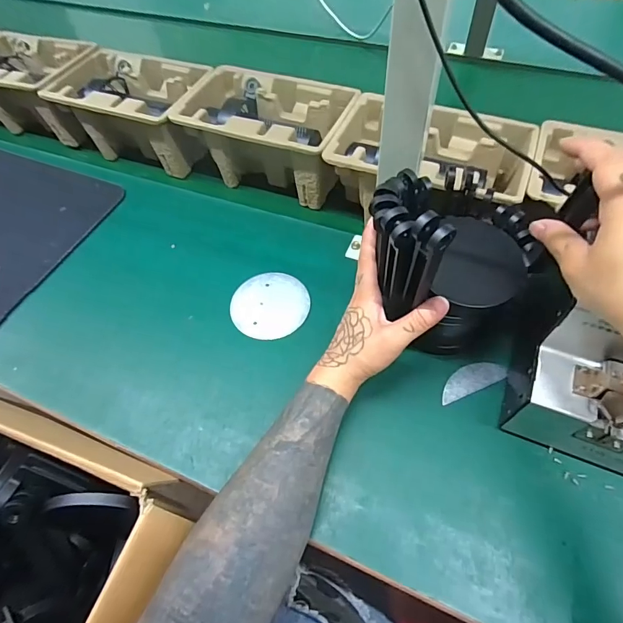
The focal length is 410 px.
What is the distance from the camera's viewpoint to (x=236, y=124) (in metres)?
0.53

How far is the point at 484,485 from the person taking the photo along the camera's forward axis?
368 millimetres

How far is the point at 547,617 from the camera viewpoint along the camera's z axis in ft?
1.05

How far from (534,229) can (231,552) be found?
0.34 meters

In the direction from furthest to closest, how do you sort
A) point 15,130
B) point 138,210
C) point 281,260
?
point 15,130
point 138,210
point 281,260

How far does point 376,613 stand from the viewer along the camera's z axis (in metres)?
0.49

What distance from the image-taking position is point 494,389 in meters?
0.41

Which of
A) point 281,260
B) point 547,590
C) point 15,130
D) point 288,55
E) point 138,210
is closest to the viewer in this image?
point 547,590

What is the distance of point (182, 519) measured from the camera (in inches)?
13.35

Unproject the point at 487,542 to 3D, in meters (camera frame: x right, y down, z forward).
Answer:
(0.149, 0.197, 0.346)

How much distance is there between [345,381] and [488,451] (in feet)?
0.50

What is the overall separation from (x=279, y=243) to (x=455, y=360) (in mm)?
267

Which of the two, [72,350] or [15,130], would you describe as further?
[15,130]

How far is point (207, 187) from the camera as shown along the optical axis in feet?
2.04

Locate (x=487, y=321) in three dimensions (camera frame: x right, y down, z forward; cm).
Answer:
(18.2, 1.0, 42.2)

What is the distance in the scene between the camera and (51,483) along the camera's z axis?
1.226ft

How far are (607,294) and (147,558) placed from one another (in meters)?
0.38

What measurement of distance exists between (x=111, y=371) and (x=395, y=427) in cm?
31.6

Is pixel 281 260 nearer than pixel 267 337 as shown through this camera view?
No

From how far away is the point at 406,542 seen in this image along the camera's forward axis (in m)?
0.35

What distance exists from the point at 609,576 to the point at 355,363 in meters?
0.27

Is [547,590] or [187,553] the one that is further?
[547,590]

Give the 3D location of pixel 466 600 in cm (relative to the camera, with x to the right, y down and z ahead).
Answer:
(12.5, 23.3, 32.8)
